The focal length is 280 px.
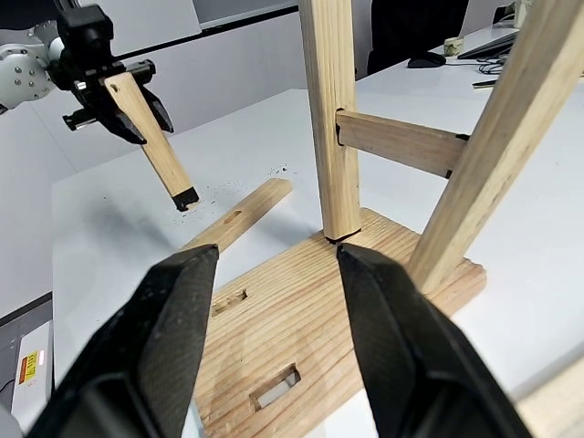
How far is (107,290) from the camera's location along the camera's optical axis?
1.094ft

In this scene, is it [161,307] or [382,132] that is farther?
[382,132]

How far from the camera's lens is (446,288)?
0.21m

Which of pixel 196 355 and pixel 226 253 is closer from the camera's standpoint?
pixel 196 355

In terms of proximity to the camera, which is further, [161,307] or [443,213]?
[443,213]

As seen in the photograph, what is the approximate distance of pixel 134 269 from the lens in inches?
13.92

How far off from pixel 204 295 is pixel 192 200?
215mm

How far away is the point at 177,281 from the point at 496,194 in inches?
6.61

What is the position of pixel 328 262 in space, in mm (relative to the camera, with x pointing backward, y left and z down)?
(-253, -37, 25)

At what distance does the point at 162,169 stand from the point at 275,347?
192 millimetres

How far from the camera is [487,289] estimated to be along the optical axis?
231 mm

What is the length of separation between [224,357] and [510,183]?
0.21 metres

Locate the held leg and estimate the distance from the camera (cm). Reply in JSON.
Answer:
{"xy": [156, 146], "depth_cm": 25.9}

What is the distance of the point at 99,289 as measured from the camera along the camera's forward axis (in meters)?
0.34

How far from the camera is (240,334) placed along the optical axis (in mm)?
212

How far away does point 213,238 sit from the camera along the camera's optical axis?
1.114ft

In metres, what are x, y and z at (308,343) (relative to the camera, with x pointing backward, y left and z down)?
(-0.193, -0.014, 0.076)

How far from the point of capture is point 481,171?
137 millimetres
